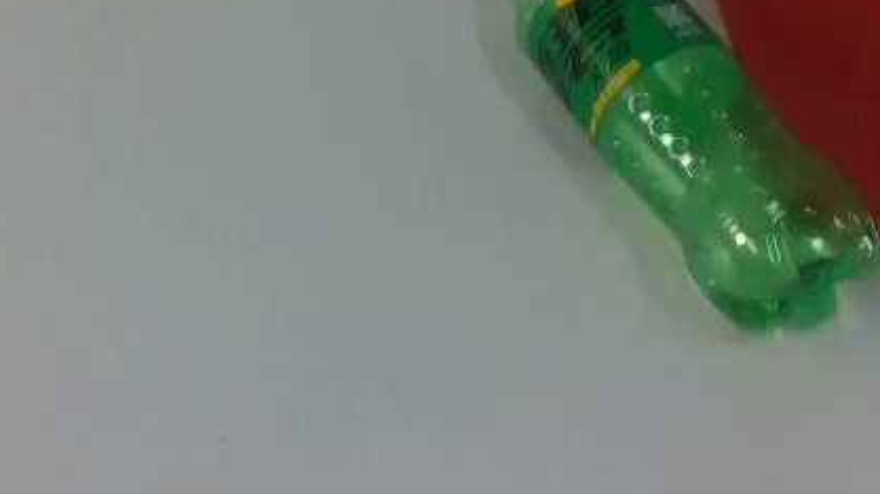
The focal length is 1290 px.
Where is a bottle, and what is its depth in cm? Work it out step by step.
Location: (769, 222)
Edge pixels: (604, 153), (725, 45)
Span in pixels = √((725 − 604)² + (153 − 45)²) = 162 px
True span ≈ 5.9 cm
Distance = focal length × true span / span in pixels = 1290 × 5.9 / 162 = 47.0 cm
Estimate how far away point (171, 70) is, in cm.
57.5
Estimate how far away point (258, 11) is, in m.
0.599
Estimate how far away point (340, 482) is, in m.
0.441
